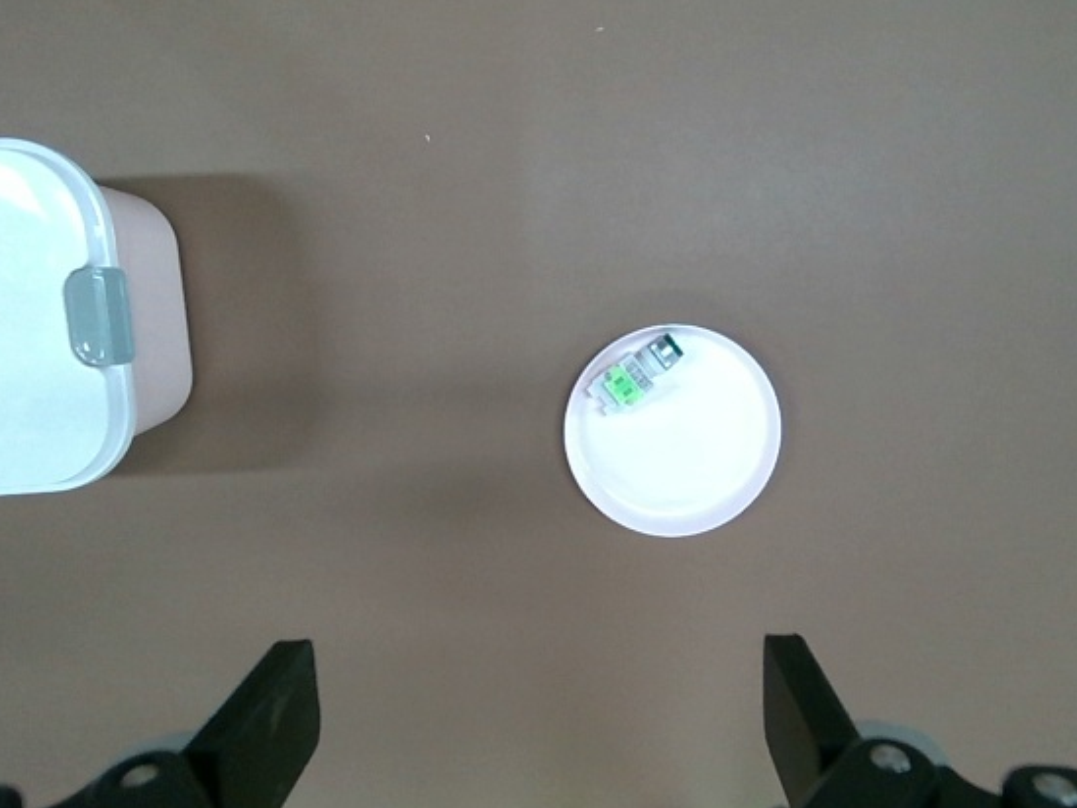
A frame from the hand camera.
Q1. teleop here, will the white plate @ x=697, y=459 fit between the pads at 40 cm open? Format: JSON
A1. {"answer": true}

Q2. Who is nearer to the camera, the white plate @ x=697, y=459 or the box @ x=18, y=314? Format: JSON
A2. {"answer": "box"}

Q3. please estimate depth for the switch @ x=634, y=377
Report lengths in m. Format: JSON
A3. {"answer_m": 0.630}

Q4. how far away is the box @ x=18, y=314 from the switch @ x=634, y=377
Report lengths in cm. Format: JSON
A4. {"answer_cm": 43.9}

